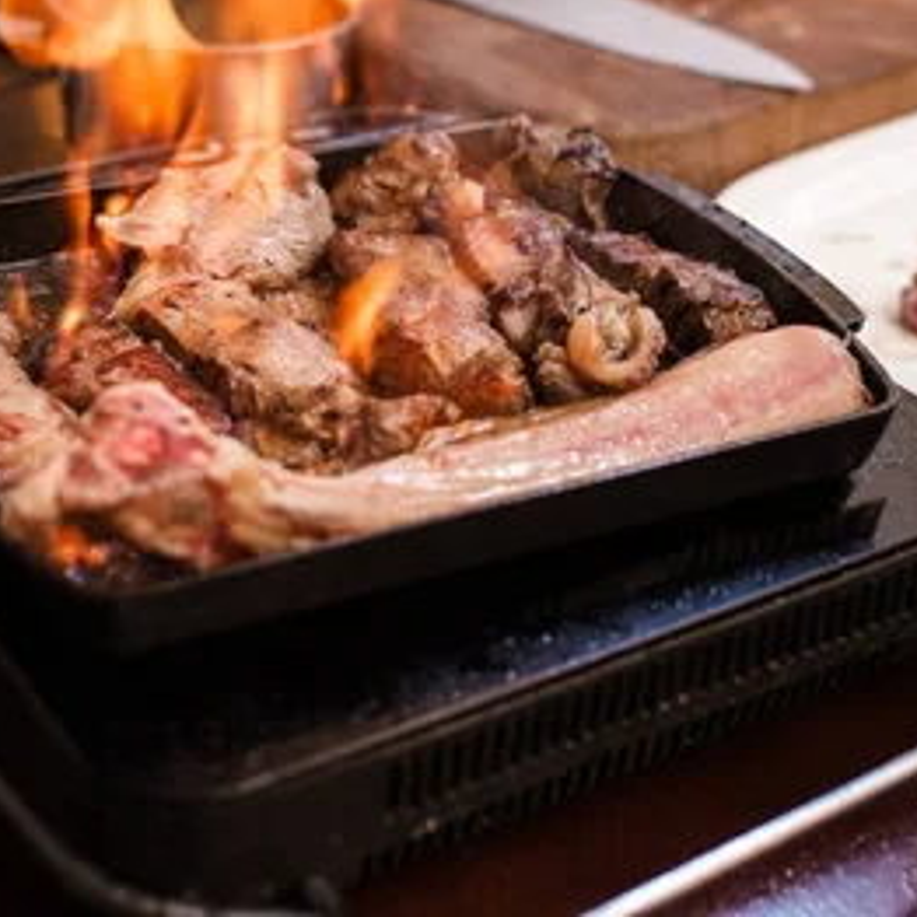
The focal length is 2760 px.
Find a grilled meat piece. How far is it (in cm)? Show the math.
Pixel: (463, 474)
Opposite edges: (57, 509), (862, 390)
Size in the image = √((862 - 57)² + (509 - 390)²) = 814 px
Real size ≈ 22.5 cm
Depth = focal length × real size / size in the image = 2760 × 22.5 / 814 = 76.3 cm
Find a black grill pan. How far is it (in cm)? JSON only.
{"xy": [330, 568], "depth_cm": 73.9}
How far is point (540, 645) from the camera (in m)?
0.759
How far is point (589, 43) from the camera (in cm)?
108.7
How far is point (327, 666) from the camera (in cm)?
74.9
